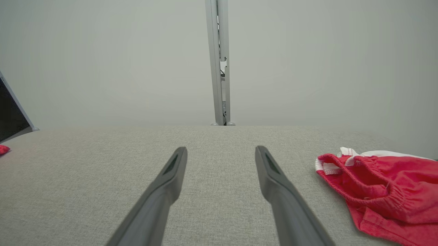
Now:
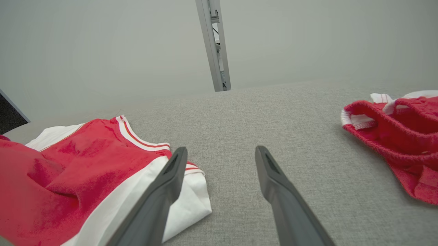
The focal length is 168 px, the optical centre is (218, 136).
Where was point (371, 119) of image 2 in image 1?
[338, 168]
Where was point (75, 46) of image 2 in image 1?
[96, 67]
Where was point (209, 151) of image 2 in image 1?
[213, 179]
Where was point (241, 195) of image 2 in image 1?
[236, 217]
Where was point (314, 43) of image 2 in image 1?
[304, 92]
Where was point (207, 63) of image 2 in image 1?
[211, 97]
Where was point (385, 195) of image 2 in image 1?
[341, 227]
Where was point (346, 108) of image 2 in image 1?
[319, 158]
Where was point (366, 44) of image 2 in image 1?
[348, 98]
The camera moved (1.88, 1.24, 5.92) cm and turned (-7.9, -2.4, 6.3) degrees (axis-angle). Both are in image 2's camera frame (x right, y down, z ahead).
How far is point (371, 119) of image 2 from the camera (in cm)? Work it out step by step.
Same point in image 1: (338, 168)
Lens distortion: too large to triangulate
Estimated depth: about 18.2 cm
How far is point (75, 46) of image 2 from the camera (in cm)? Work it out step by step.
Same point in image 1: (96, 67)
Lens distortion: too large to triangulate
Estimated depth: about 58.6 cm
